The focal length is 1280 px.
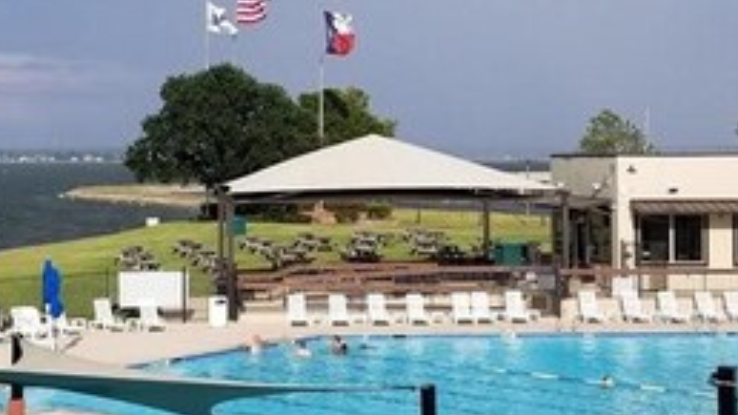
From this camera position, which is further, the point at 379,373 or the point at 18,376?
the point at 379,373

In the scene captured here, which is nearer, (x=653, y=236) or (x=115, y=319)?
(x=115, y=319)

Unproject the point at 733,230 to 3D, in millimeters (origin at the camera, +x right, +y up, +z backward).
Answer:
(9293, -566, -33611)

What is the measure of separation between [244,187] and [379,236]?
21.3 metres

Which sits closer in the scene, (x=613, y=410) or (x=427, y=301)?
(x=613, y=410)

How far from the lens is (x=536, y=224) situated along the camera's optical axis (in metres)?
70.1

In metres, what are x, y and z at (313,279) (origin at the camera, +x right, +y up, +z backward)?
(-1.33, -1.68, -30.24)

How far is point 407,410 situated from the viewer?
70.1 ft

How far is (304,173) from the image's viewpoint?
28927mm

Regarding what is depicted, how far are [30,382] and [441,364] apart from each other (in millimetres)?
14015

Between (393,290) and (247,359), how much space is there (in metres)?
6.96

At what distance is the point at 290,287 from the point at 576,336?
6.87m

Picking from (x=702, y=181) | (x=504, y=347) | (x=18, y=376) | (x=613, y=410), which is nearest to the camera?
(x=18, y=376)

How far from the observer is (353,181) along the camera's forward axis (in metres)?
28.3

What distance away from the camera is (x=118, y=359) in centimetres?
2246

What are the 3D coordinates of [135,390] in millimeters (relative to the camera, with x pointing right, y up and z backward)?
(-1851, -1449, -10116)

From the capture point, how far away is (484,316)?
27820 millimetres

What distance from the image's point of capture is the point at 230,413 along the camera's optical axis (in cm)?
2013

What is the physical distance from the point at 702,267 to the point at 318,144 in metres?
43.6

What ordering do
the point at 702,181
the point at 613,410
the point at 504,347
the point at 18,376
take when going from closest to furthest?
the point at 18,376 → the point at 613,410 → the point at 504,347 → the point at 702,181

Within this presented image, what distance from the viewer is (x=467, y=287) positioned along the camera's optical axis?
99.8 ft

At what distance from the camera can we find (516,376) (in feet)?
75.2

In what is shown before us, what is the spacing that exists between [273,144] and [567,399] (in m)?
58.4
